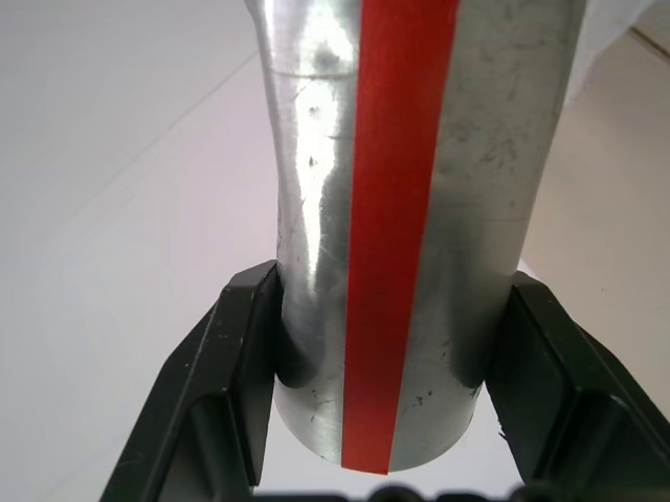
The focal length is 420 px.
The spot at pixel (x=548, y=363) vs the spot at pixel (x=490, y=365): is the first one farther from the camera?
1. Yes
2. No
2
Give the depth of the jar at (x=409, y=209) relative to the camera.
1. 60 millimeters
2. 28 millimeters
3. 13 millimeters
4. 126 millimeters
1
Estimate the distance between the camera and the spot at pixel (x=467, y=50).
1. 53 millimeters
2. 76 millimeters
1
